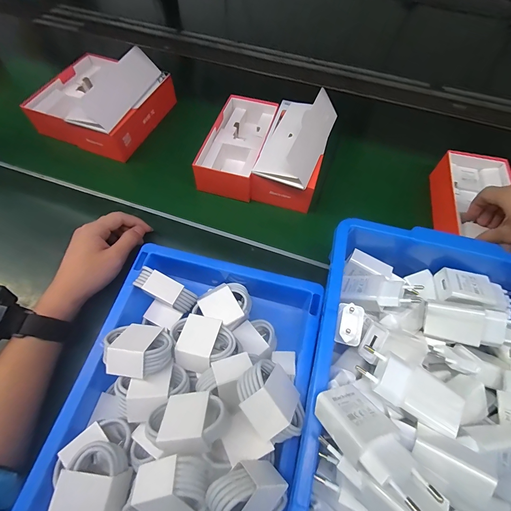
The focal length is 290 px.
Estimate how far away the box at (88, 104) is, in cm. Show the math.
Opposite edges: (136, 46), (55, 139)
Actual size ≈ 21.6 cm
Size in pixels = sqrt((136 - 55)^2 + (139 - 46)^2) = 123 px
Distance from the camera = focal length * actual size / size in pixels = 290 * 21.6 / 123 = 50.9 cm
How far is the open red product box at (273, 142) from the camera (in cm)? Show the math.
Opposite edges: (195, 156), (323, 156)
Actual size ≈ 20.1 cm
Size in pixels = 323 - 195 = 128 px
Distance from the camera = focal length * actual size / size in pixels = 290 * 20.1 / 128 = 45.5 cm
